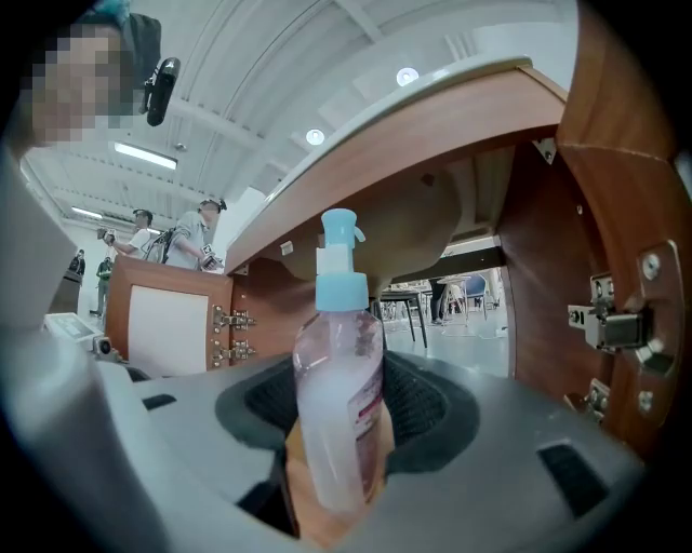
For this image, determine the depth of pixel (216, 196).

about 260.8 centimeters

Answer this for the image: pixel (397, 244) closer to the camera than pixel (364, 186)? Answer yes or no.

no

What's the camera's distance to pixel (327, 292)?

about 7.7 centimeters

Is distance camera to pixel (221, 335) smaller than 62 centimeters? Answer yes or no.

yes

